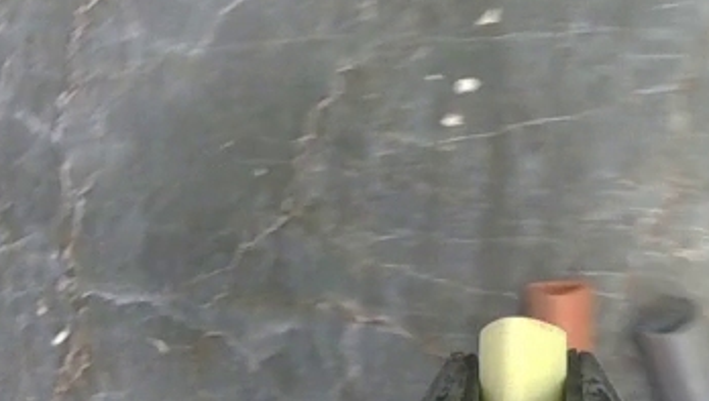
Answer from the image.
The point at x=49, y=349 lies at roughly 20.3 centimetres from the camera.
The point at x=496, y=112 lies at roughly 17.2 centimetres from the camera.
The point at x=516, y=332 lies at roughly 12.1 centimetres from the camera.
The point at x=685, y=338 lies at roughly 15.9 centimetres from the camera.
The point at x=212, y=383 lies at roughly 19.5 centimetres from the camera.
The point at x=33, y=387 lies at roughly 20.5 centimetres from the camera.
